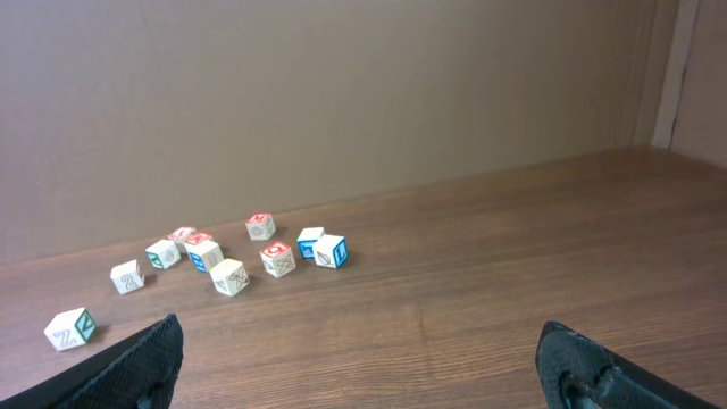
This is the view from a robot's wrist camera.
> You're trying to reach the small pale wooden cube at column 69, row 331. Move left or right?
Going by the photo, left.
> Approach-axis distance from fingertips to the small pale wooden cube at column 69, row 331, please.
Close to 22.8 centimetres.
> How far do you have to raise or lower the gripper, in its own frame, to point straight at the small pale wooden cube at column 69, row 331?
It's 21.9 centimetres down.
